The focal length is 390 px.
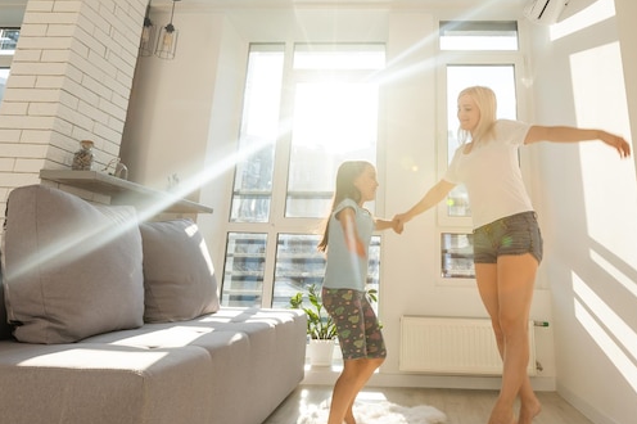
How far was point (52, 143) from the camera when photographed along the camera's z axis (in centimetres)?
223

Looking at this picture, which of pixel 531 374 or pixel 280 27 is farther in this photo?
pixel 280 27

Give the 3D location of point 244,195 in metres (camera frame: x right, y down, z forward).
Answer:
(-0.69, -0.15, 3.56)

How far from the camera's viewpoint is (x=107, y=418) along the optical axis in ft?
2.44

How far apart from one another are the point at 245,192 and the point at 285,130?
69cm

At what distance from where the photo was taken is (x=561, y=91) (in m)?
2.72

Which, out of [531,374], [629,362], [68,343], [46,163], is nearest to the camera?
[68,343]

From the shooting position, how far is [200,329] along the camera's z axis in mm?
1488

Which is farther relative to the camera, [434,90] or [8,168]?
[434,90]

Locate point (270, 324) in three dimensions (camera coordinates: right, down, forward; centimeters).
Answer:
(-23, 53, 179)

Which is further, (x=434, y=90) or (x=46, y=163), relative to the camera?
(x=434, y=90)

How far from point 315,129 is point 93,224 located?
263 cm

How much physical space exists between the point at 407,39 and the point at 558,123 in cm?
141

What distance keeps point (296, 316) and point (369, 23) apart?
2801 mm

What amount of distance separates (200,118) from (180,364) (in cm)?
275

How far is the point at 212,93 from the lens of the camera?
11.0 feet

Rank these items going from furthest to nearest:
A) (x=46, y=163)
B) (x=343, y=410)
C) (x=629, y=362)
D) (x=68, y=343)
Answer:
(x=46, y=163)
(x=629, y=362)
(x=343, y=410)
(x=68, y=343)

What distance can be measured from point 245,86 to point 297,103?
0.57 metres

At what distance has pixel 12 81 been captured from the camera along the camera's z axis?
230 centimetres

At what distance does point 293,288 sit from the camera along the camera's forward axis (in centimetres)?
333

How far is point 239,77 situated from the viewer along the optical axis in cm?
386

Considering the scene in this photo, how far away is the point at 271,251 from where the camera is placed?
3.36 metres

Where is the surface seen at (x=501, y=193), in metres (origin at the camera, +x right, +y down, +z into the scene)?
(0.81, -0.08, 1.77)
